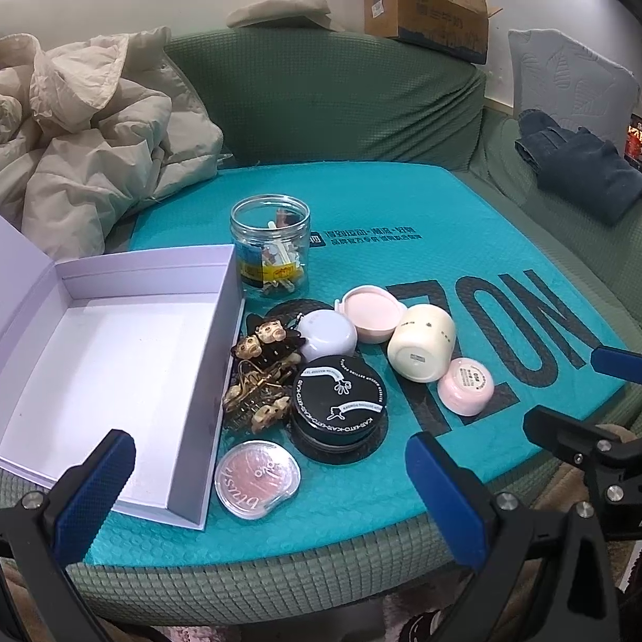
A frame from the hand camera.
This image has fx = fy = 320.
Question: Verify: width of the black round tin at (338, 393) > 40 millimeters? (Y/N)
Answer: Y.

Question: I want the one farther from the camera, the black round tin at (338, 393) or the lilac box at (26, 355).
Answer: The lilac box.

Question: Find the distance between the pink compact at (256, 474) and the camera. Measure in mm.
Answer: Around 206 millimeters.

